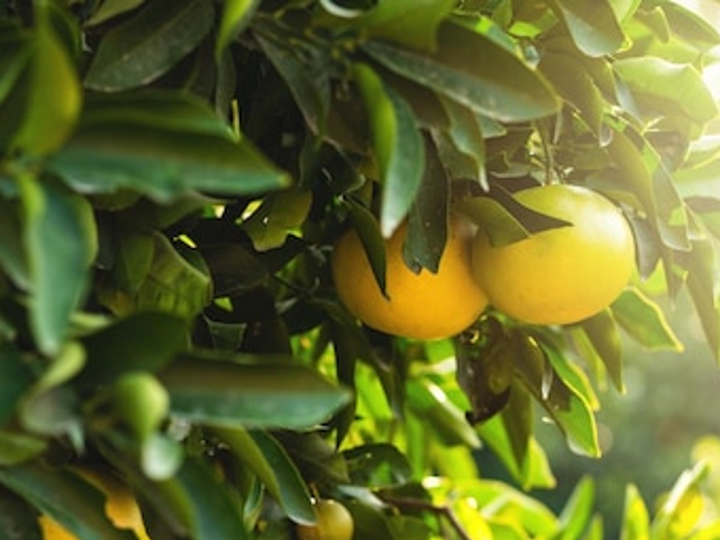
Please tell me the depth of the glossy leaf at (159, 151) as seen from the camera. [cm] No need to be exact. Tell me briefly. -> Somewhere near 90 cm.
Camera-to-ripe orange at (560, 259) range? [cm] No need to be exact. Tell me briefly. -> Somewhere near 112 cm.
Checking: how far is the cluster of oranges at (496, 270) from my camera right now? [cm] No need to be exact. Tell me briefly. -> Around 115 cm.
How far away does the point at (585, 34) sit from the point where this was shot? [cm] No need to be exact. Answer in a sentence. -> That's 107 cm.
Which would the camera see as farther away: the point at (680, 155) or the point at (267, 28)? Answer in a sentence. -> That's the point at (680, 155).
